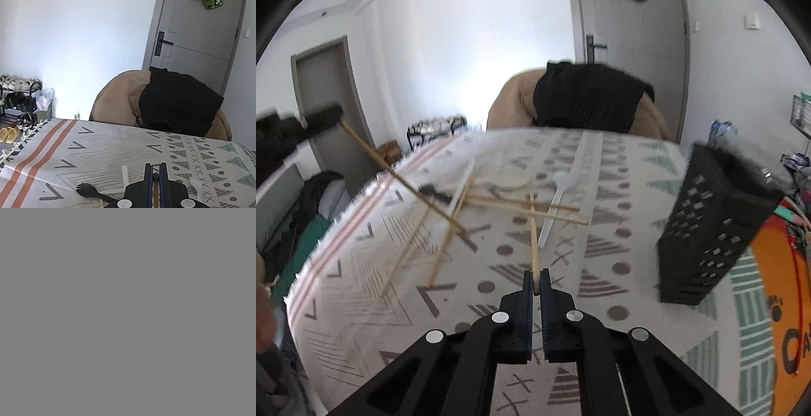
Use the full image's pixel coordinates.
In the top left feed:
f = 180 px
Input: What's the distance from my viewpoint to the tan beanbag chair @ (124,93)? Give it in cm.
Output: about 63.4 cm
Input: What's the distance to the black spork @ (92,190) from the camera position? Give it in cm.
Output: about 29.9 cm
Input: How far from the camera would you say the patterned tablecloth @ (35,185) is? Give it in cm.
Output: about 28.4 cm
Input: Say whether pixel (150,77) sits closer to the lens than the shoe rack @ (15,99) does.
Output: yes
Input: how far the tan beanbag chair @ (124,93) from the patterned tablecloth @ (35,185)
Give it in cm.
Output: about 42.7 cm
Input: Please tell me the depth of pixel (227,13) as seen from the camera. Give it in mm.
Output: about 1451 mm
